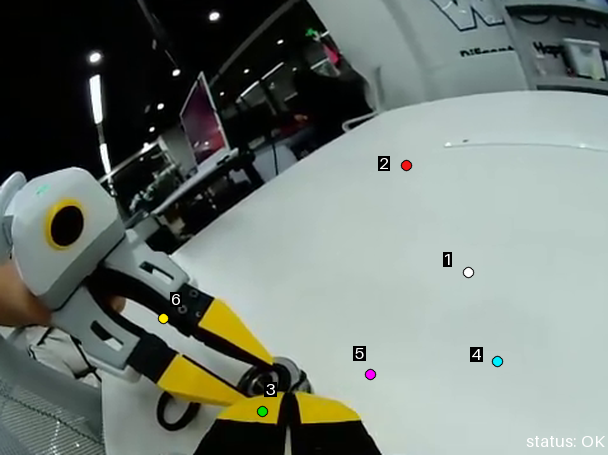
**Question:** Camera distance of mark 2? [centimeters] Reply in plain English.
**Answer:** The z-distance from the camera to mark 2 is 37.5cm.

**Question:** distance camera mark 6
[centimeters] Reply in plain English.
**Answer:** The depth at mark 6 is 14.3cm.

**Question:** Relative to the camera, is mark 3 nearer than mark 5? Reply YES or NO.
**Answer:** YES.

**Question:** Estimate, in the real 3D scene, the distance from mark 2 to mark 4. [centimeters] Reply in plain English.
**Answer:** distance from mark 2 to mark 4 is roughly 32.6cm

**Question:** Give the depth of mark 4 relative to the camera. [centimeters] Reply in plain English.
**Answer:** The camera is separated from mark 4 by 9.4cm.

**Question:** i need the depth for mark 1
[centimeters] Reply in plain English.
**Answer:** The estimated depth of mark 1 from the camera is 15.5cm.

